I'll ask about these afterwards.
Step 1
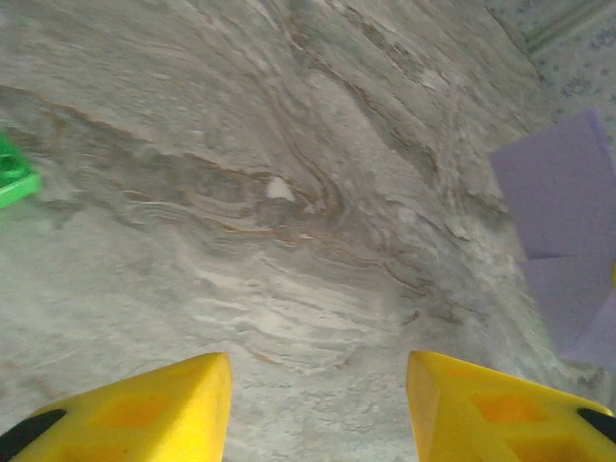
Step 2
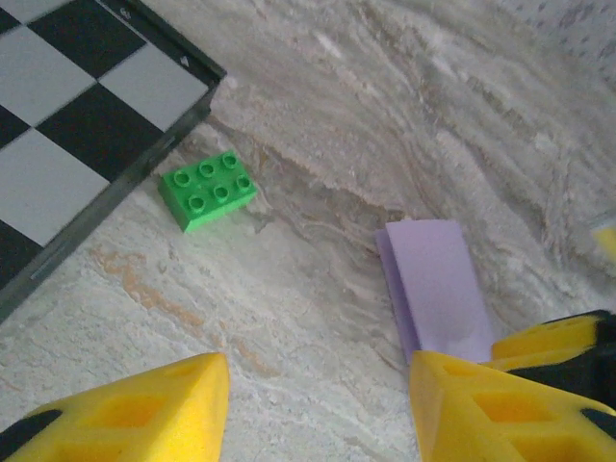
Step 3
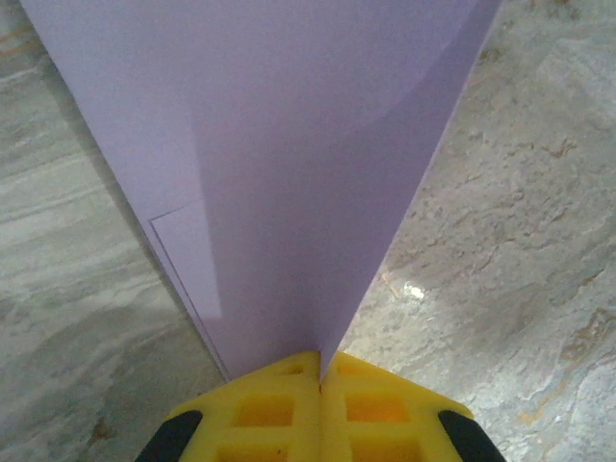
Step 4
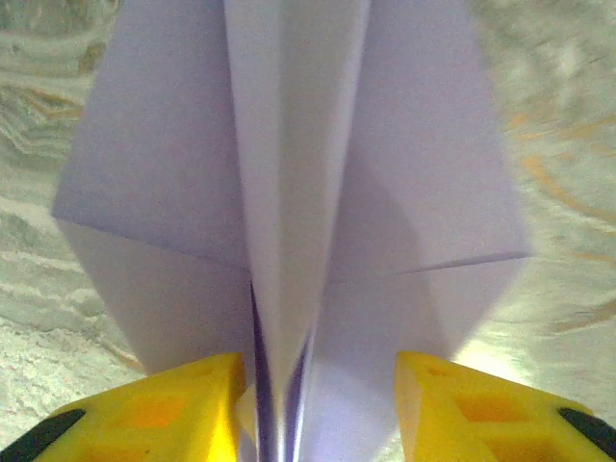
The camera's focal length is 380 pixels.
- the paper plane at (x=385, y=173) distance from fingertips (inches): 2.2
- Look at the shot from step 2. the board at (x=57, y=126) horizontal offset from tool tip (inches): 4.7 left
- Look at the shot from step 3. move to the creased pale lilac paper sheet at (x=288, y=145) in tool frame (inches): 0.3 left; 2.0 up; 0.8 forward
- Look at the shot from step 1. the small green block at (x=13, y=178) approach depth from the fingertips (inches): 3.4
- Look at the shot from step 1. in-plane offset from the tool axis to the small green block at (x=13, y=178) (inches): 5.2 left; 0.9 up
